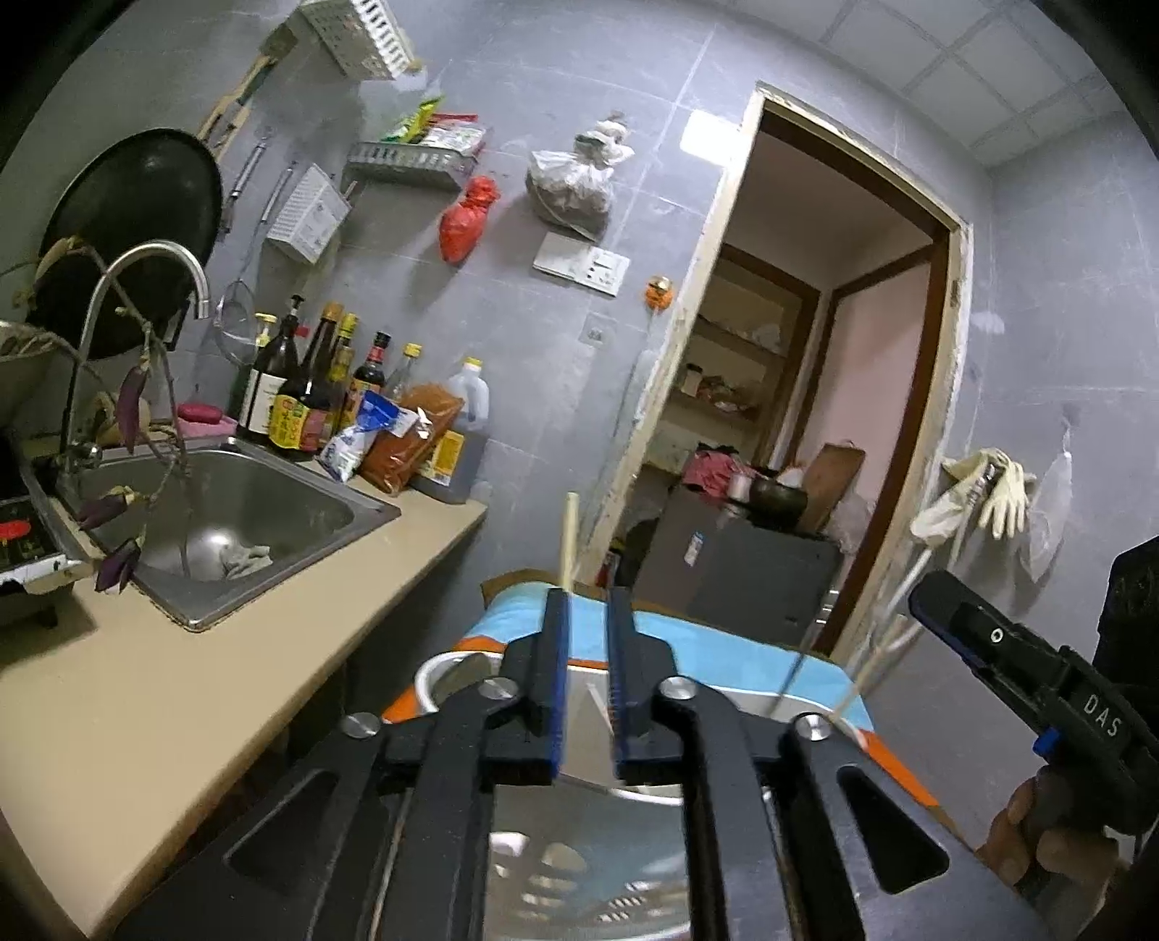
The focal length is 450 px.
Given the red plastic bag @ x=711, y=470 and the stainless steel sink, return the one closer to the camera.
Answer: Closer: the stainless steel sink
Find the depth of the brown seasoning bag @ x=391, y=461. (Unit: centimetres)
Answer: Close to 68.0 centimeters.
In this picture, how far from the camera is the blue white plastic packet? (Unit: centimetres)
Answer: It's roughly 63.6 centimeters from the lens.
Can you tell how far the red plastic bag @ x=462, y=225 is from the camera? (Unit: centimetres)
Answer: The camera is 70.0 centimeters from the red plastic bag @ x=462, y=225.
